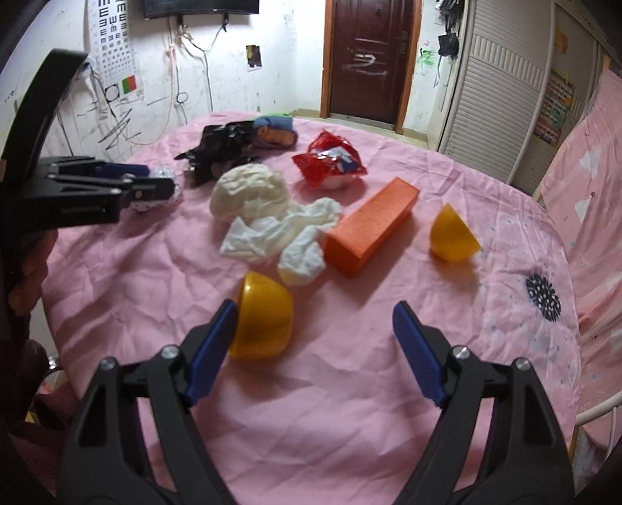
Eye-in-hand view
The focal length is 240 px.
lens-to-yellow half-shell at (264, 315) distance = 10 centimeters
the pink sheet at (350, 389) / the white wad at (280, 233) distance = 9 centimeters
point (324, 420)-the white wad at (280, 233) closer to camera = point (324, 420)
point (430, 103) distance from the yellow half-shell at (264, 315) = 255 centimeters
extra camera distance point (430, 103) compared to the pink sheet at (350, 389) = 176 centimeters
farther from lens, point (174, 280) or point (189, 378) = point (174, 280)
